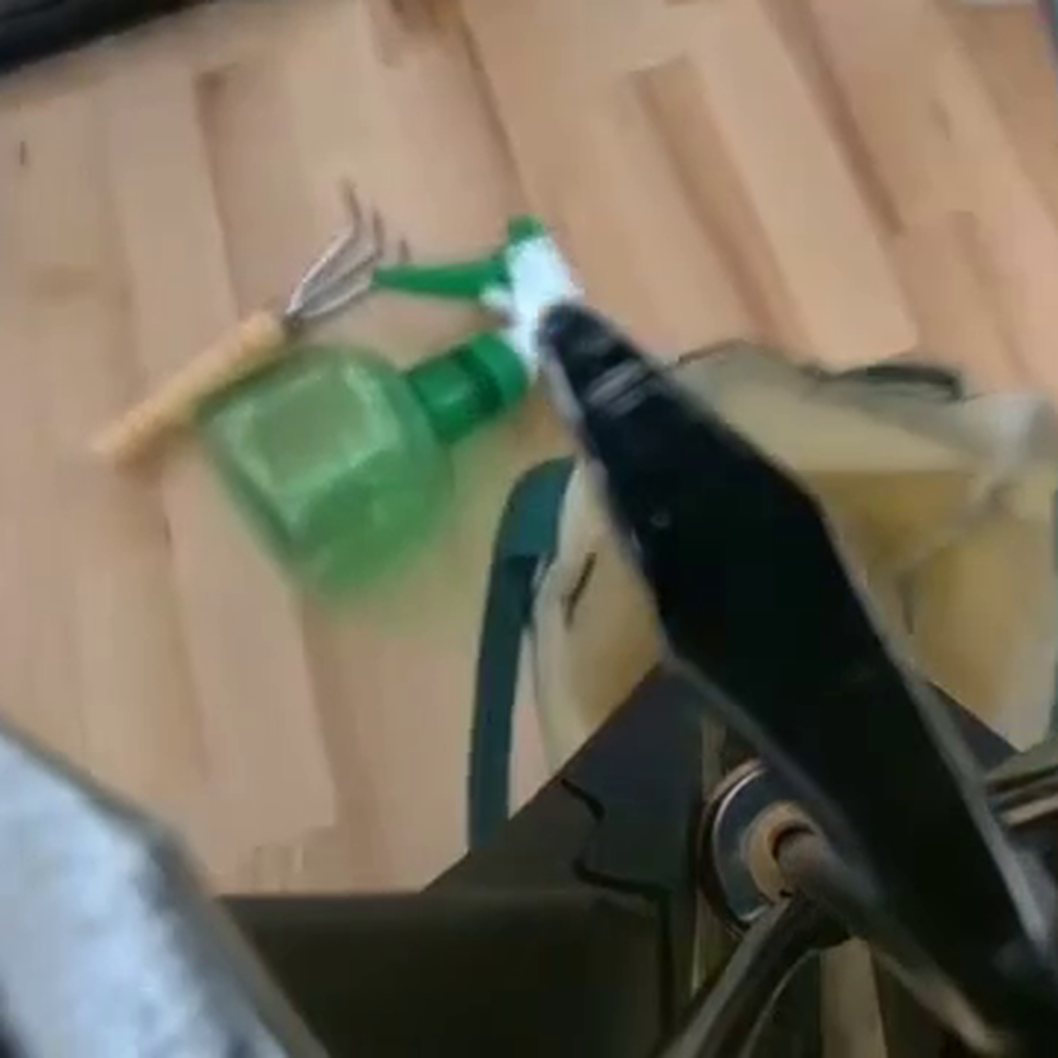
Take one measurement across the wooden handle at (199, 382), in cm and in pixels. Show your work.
Actual size ≈ 9.1 cm
Edge pixels: (100, 457), (281, 321)
Apparent size = √((281 − 100)² + (457 − 321)²) = 226 px
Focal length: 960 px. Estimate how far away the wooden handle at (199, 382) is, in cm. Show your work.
Depth = focal length × actual size ÷ apparent size = 960 × 9.1 ÷ 226 = 38.7 cm
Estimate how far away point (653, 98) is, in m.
0.434
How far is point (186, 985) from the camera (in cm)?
3.5
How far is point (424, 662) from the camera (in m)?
0.369
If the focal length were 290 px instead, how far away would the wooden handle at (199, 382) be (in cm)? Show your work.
Depth = focal length × actual size ÷ apparent size = 290 × 9.1 ÷ 226 = 11.7 cm
